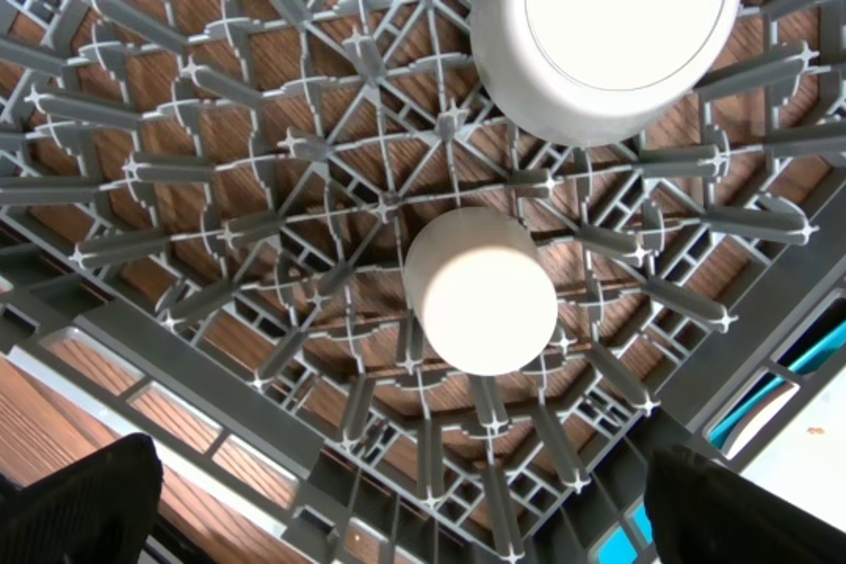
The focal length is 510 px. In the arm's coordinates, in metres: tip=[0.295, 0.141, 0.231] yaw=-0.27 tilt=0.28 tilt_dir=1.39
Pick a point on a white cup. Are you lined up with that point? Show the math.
White cup: at (589, 63)
Spot straight below the gripper: (411, 306)
Error right in the picture ≈ 0.075 m
Error up in the picture ≈ 0.105 m
Picture right, in the arm's axes = (cos(yaw), sin(yaw)) = (cos(-0.27), sin(-0.27)) = (0.964, -0.267)
Picture up, in the arm's axes = (-sin(yaw), cos(yaw)) = (0.267, 0.964)
Move = error right · picture right + error up · picture up = 0.075 · (0.964, -0.267) + 0.105 · (0.267, 0.964) = (0.100, 0.081) m
Goal = tip + move = (0.295, 0.141) + (0.100, 0.081) = (0.395, 0.222) m
Length of the move = √(0.100² + 0.081²) = 0.129 m
Lined up (within 0.02 m)? 0.129 ≥ 0.02, so no
